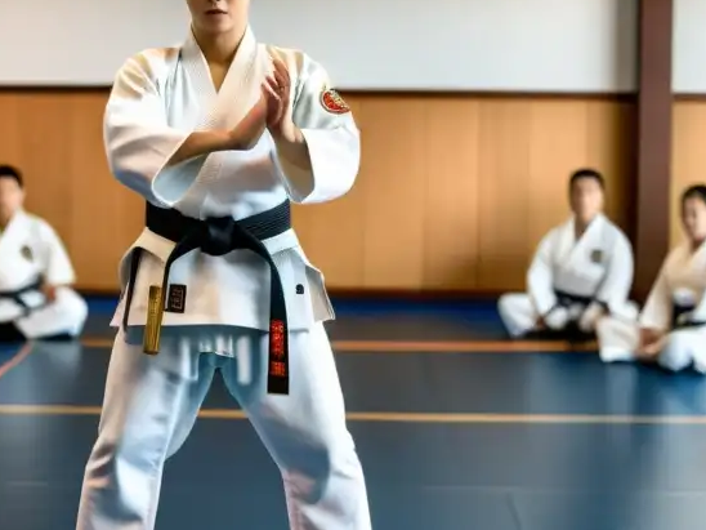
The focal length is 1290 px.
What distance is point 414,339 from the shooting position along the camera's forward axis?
25.4 ft

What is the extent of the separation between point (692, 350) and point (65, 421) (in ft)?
10.5

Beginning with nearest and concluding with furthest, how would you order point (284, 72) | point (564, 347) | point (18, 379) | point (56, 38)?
1. point (284, 72)
2. point (18, 379)
3. point (564, 347)
4. point (56, 38)

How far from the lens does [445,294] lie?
948cm

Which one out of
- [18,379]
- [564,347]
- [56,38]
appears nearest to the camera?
[18,379]

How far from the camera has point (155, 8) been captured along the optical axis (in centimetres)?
929

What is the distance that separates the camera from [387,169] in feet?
31.0

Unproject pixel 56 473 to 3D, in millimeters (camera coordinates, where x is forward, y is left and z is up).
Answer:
(4452, 1032, -725)

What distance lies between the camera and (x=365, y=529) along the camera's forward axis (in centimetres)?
309

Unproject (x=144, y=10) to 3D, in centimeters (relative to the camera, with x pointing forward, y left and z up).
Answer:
(928, 151, 185)

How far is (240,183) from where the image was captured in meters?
2.84

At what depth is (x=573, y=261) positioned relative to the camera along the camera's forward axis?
7.81 m

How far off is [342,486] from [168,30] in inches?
268

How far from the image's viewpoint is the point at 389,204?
9.48 m

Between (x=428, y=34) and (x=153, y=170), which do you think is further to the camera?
(x=428, y=34)

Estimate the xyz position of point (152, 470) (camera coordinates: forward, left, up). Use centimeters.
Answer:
(302, 47, -48)

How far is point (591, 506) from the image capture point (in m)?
4.20

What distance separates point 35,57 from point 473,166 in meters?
3.31

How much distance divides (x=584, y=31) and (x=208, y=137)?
280 inches

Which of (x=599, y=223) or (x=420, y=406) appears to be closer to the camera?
(x=420, y=406)

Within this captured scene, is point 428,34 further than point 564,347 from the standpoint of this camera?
Yes

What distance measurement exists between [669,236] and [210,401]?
4591 mm

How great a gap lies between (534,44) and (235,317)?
22.6 ft
